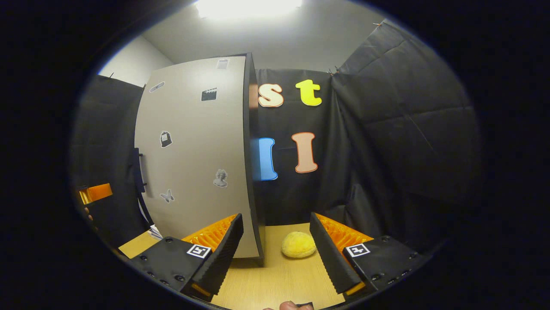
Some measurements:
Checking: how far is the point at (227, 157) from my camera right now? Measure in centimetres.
33.9
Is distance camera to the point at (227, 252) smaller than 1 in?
No
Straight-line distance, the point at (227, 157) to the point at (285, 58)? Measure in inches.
48.6
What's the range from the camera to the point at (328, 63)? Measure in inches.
39.4
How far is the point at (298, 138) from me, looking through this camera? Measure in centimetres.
95.0
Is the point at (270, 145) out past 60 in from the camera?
No
